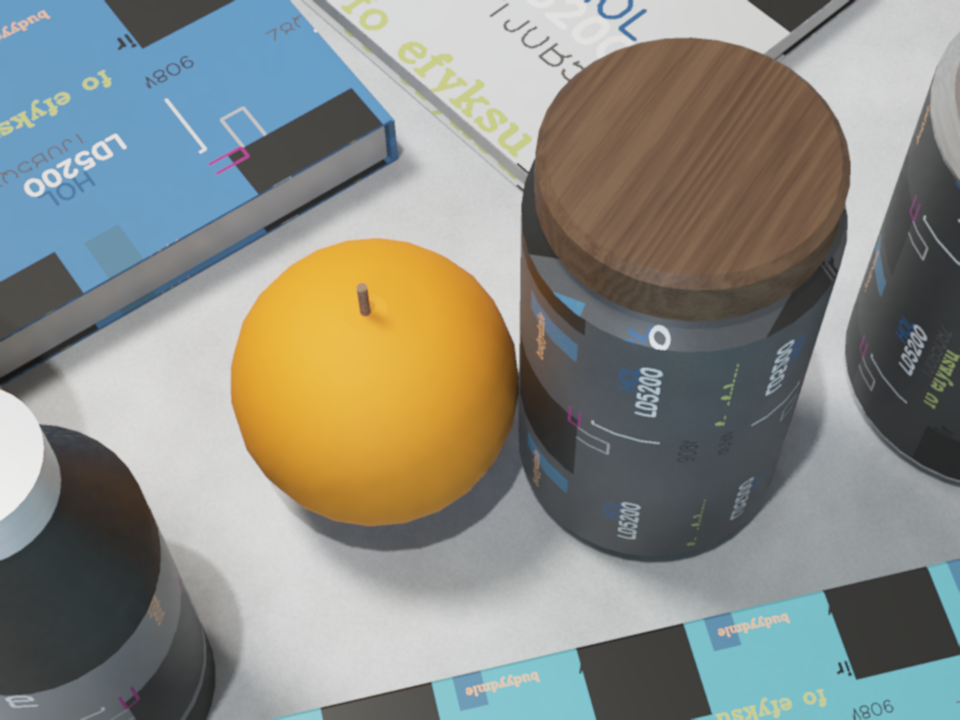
farther item, point 284,307 vs the jar at 673,287 = point 284,307
Euclidean the jar at 673,287–point 819,126 (cm) = 5
camera-to-point 819,126 distance (cm) = 32
